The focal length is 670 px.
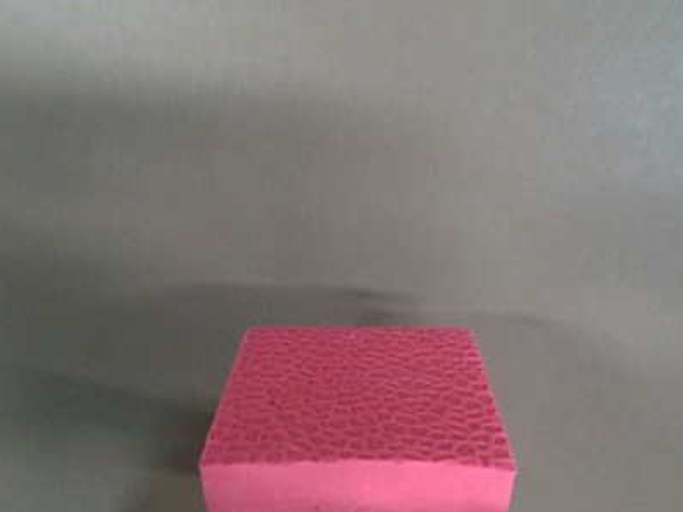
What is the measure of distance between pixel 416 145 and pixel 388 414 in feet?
0.345

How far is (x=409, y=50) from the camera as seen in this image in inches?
8.24

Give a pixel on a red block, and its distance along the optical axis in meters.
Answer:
(356, 466), 0.120 meters

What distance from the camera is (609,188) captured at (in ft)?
0.680

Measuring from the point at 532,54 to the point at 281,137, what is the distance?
82mm

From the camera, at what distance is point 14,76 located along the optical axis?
230mm

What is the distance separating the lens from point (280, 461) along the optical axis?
12.0cm

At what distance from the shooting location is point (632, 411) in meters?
0.220

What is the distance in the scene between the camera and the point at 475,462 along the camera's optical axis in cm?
12.0

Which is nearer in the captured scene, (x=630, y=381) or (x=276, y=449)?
(x=276, y=449)

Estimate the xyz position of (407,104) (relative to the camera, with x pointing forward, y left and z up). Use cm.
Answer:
(21.2, -2.1, 4.7)

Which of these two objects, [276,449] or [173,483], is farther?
[173,483]

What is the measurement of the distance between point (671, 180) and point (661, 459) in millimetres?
98

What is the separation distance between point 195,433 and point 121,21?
0.142 m

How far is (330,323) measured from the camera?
23.0 centimetres

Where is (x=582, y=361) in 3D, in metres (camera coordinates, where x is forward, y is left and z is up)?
(0.219, -0.082, -0.036)

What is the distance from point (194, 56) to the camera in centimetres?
22.0

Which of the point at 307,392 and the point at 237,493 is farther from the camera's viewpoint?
the point at 307,392
